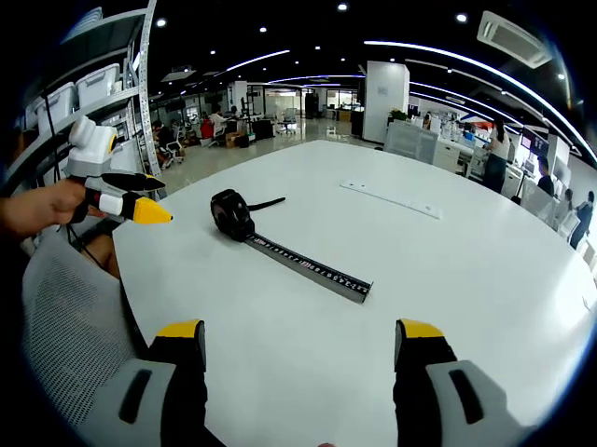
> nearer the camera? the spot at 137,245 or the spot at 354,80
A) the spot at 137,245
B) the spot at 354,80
A
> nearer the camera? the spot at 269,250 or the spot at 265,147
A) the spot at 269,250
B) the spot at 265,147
A
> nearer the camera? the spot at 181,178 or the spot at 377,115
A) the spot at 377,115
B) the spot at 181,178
B
